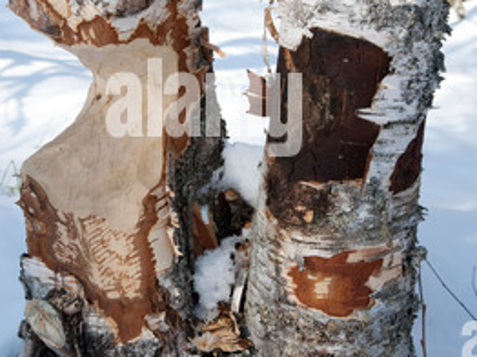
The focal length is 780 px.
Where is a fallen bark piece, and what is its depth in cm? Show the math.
Pixel: (221, 336)
Endpoints: (193, 341), (250, 341)
Size in pixels = 250 − 193 = 57 px
Physical size ≈ 9.2 cm
Depth = focal length × physical size ÷ size in pixels = 780 × 9.2 ÷ 57 = 125.9 cm
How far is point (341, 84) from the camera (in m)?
1.051
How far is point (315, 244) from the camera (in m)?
1.115
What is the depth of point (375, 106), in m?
1.048
